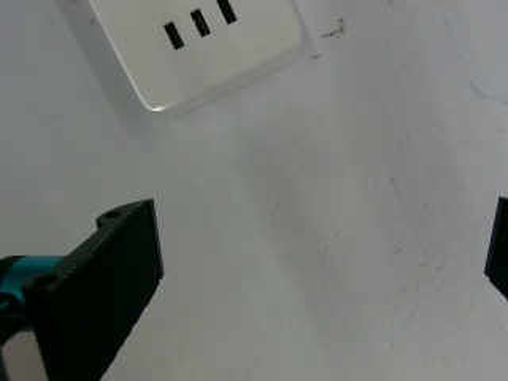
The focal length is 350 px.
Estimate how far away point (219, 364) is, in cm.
22.1
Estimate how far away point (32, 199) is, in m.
0.200
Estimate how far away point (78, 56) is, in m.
0.189
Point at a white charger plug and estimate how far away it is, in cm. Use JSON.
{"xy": [196, 46], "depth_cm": 16.1}
